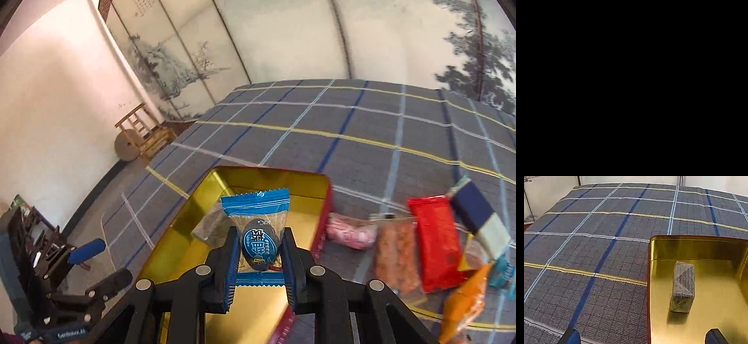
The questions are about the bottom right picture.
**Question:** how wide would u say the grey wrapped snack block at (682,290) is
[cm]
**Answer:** 2.7 cm

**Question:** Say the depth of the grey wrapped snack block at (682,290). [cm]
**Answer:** 21.6 cm.

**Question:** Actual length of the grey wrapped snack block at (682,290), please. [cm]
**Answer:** I make the grey wrapped snack block at (682,290) about 6.7 cm.

